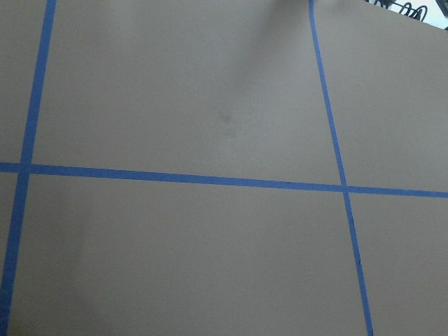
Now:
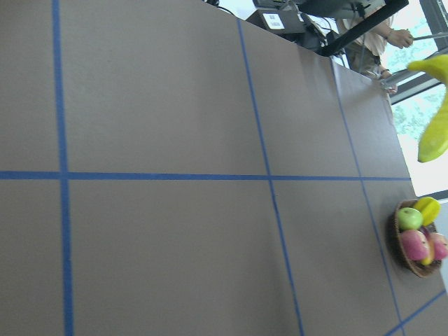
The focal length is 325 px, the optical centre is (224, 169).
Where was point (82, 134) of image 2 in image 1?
[352, 152]
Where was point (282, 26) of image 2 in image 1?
out of view
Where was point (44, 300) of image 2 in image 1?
[347, 296]
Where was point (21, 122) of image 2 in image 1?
[313, 143]
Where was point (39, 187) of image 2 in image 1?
[331, 198]
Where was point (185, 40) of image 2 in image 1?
[413, 61]
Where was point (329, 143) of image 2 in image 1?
out of view
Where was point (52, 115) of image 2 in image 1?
[331, 136]
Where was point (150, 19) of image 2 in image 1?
[383, 45]
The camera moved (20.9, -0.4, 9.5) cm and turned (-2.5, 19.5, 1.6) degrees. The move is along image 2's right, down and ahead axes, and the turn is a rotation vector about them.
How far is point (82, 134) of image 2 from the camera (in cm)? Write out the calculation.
In image 1: (352, 152)
Lens distortion: small
Corrected for the turn = (352, 152) rotated by (2.5, -19.5, -1.6) degrees = (235, 137)
Disparity in x = 235 - 82 = 153 px
Pixels from centre = 235 - 224 = 11 px
Depth = (focal length * move right - pixels from centre * move ahead) / disparity = (325 * 20.9 - 11 * 9.5) / 153 = (6792.5 - 104.5) / 153 = 6688 / 153 = 43.7 cm
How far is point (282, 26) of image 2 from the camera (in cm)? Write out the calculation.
In image 1: out of view, so can't triangulate
Estimated depth ≈ 97.6 cm
